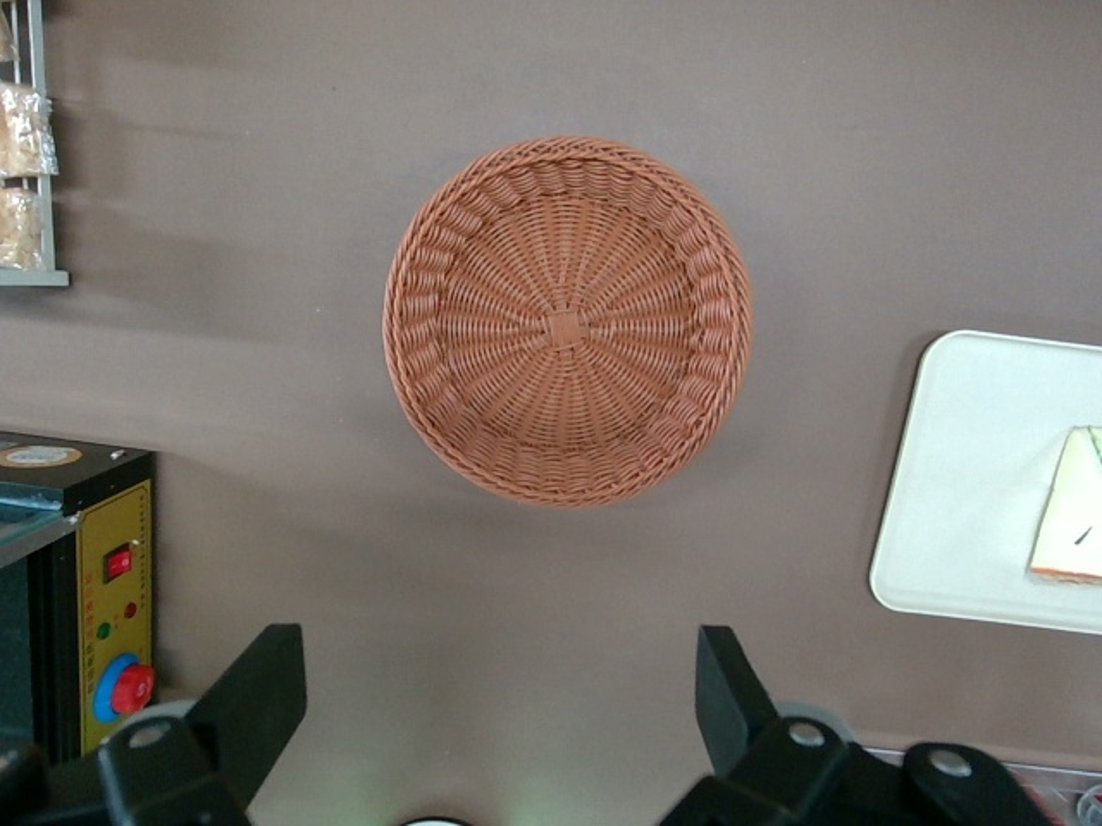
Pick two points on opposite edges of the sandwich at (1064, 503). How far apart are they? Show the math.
True span: about 13.3 cm
Endpoints: (1064, 441), (1064, 579)
Span in pixels = 579 - 441 = 138 px
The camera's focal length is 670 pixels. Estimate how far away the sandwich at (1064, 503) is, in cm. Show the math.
Distance from the camera = focal length * true span / span in pixels = 670 * 13.3 / 138 = 64.6 cm
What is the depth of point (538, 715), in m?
0.666
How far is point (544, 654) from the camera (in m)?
0.653
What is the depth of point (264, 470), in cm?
61.8
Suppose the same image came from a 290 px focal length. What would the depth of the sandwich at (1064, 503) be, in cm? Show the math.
Distance from the camera = focal length * true span / span in pixels = 290 * 13.3 / 138 = 27.9 cm
